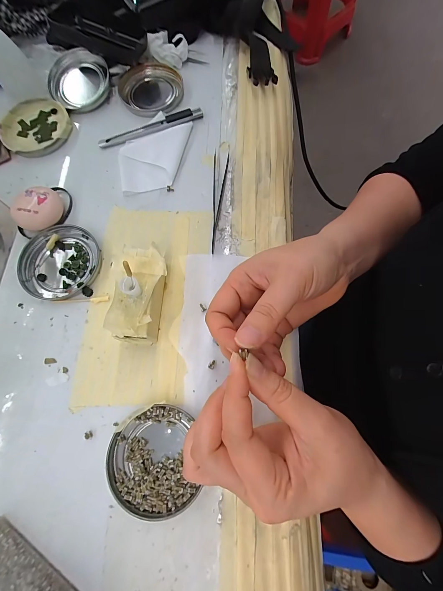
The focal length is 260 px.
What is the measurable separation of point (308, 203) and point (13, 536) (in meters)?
1.152

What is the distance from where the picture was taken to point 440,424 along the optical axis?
164 millimetres

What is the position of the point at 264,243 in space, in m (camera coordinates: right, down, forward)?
(0.045, -0.054, 0.269)

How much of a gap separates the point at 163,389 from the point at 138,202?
0.200 meters

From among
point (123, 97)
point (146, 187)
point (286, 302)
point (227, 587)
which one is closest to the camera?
point (286, 302)

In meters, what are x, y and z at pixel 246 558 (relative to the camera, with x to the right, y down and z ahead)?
(0.018, 0.192, 0.190)

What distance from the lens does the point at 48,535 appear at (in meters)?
0.203

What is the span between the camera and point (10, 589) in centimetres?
18.8

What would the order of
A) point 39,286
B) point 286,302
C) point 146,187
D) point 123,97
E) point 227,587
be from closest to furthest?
point 286,302, point 227,587, point 39,286, point 146,187, point 123,97

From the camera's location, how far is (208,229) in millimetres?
273

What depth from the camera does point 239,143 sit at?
0.984 feet

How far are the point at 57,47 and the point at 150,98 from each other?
136 millimetres

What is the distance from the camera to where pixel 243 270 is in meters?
0.197

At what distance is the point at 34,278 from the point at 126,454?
7.44 inches

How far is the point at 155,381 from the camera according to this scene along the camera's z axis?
0.231 m

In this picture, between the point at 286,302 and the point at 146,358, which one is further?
the point at 146,358

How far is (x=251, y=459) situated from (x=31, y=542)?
204mm

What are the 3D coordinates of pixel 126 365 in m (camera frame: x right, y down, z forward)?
(-0.087, 0.064, 0.236)

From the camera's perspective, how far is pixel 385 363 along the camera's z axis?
205 millimetres

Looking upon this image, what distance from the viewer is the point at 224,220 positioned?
0.905 ft

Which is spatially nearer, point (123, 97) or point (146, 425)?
point (146, 425)

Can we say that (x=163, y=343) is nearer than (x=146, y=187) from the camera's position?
Yes

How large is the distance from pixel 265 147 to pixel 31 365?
32.6 centimetres
